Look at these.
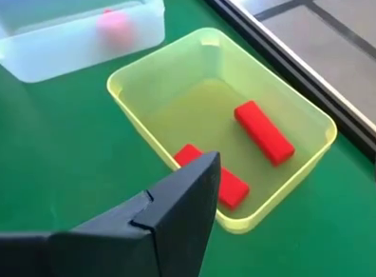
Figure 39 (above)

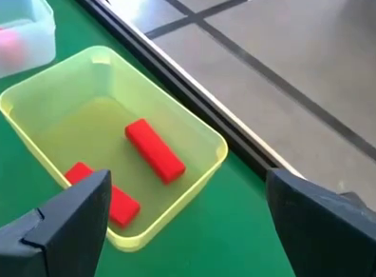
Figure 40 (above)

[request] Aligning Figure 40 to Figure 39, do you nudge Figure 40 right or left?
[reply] Right.
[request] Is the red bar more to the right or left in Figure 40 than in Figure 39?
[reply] Left.
